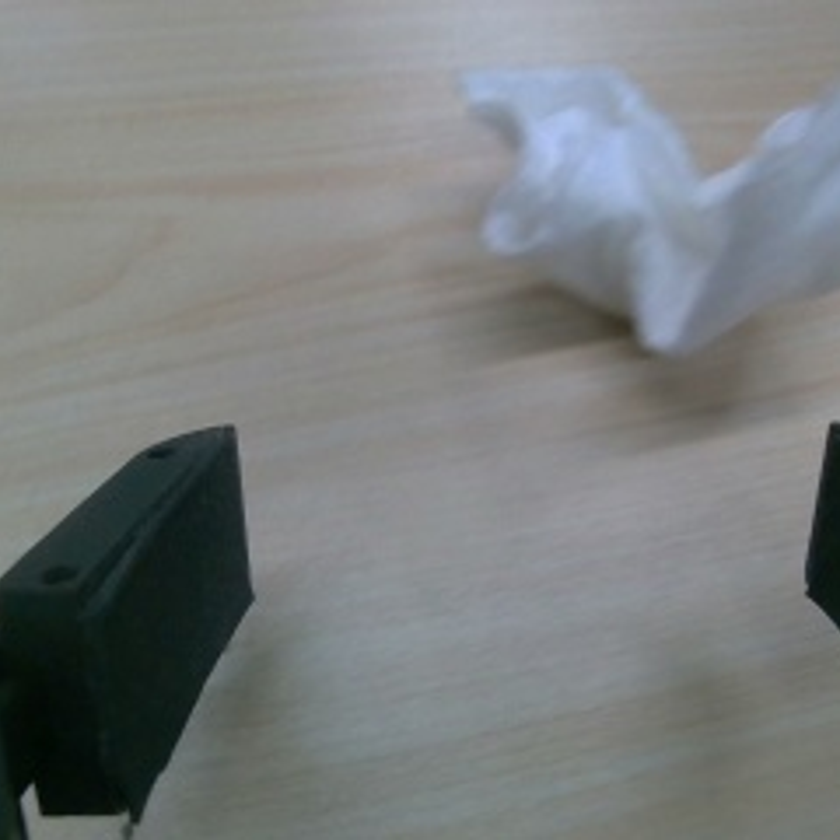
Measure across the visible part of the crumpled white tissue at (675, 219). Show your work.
True size ~ 4.5 cm
Edge pixels: (675, 124), (675, 355)
Size in pixels = 355 - 124 = 231 px
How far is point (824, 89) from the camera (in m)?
0.196
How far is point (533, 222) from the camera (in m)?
0.137
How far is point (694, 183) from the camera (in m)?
0.135
